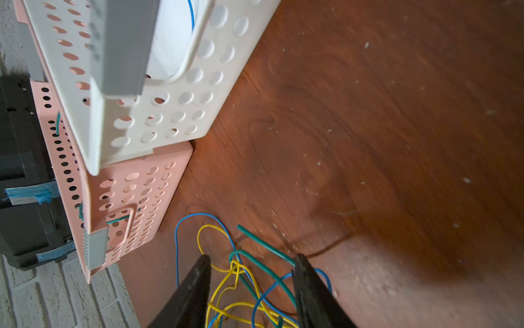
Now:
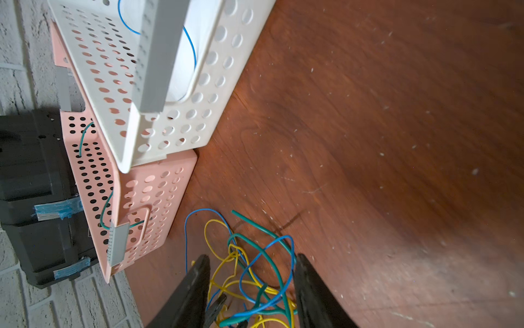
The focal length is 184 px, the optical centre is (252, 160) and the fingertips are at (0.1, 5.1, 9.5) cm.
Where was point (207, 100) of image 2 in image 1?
[208, 80]
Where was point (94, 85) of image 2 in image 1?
[58, 48]
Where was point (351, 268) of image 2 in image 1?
[390, 315]
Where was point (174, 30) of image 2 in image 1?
out of view
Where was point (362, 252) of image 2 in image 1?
[409, 300]
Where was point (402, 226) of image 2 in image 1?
[481, 281]
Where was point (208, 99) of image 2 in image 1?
[209, 78]
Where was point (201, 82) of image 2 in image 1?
[202, 54]
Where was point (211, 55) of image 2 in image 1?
[218, 12]
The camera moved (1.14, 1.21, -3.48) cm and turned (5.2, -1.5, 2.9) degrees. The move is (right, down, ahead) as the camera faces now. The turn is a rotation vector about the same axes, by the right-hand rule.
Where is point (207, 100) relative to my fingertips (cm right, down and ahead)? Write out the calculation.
Same point in image 1: (208, 80)
Lens distortion: small
With the camera's turn undone = (208, 80) rotated by (-5.2, 1.5, -2.9) degrees = (211, 102)
Parallax in x = 211 - 207 = 4 px, too small to triangulate
Depth ≈ 14.5 cm
Right of the camera ≈ -3.6 cm
Down from the camera ≈ -4.4 cm
Offset = (right, down, depth) - fingertips = (-3.6, -4.4, 14.5) - (0.1, 5.1, 9.5) = (-3.7, -9.5, 5.0) cm
Between the fingers? no
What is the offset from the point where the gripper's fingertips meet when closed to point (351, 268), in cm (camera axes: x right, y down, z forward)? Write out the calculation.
Same point in image 1: (390, 315)
Lens distortion: small
With the camera's turn undone = (390, 315) rotated by (-5.2, 1.5, -2.9) degrees = (419, 342)
Parallax in y = 342 - 268 = 74 px
Pixels from centre = 342 - 160 = 182 px
Depth = (focal length · move down - pixels from centre · move ahead) / parallax = (184 · 1.21 - 182 · (-3.48)) / 74 = (222.64 - (-633.36)) / 74 = 856 / 74 = 11.6 cm
Right of the camera ≈ 6.3 cm
Down from the camera ≈ 6.3 cm
Offset = (right, down, depth) - fingertips = (6.3, 6.3, 11.6) - (0.1, 5.1, 9.5) = (6.2, 1.2, 2.1) cm
Between the fingers? no
